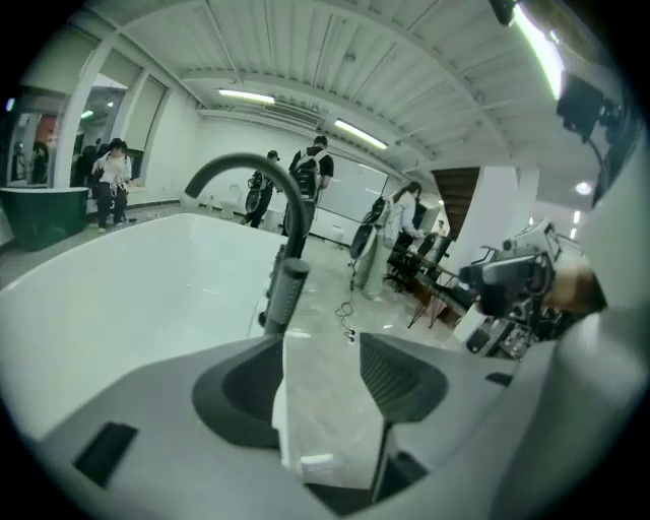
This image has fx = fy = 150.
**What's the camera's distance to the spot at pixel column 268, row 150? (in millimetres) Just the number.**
3124

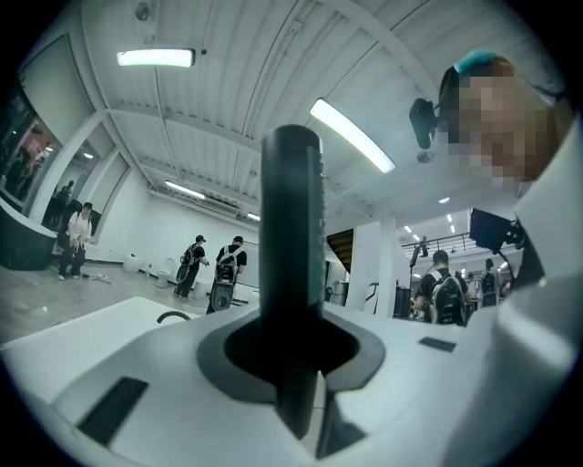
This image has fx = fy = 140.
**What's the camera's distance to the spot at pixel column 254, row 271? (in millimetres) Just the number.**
2650

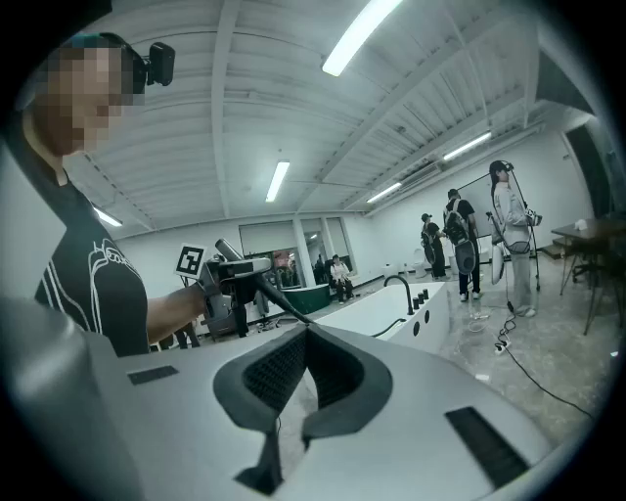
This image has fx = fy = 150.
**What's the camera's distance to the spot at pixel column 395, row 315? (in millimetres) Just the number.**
1592

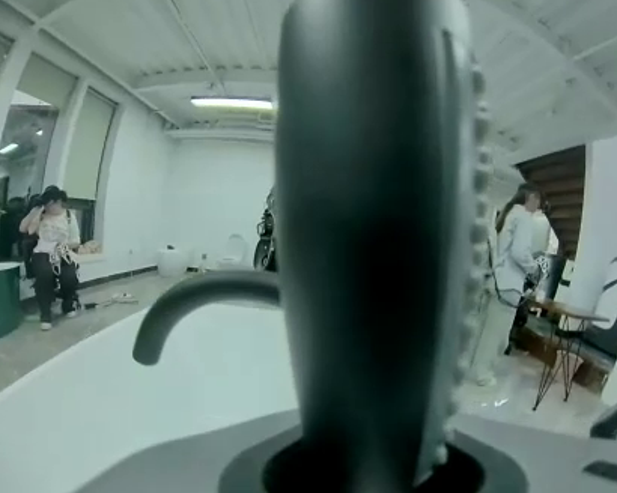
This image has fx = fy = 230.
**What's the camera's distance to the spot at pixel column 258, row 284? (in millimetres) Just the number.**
161

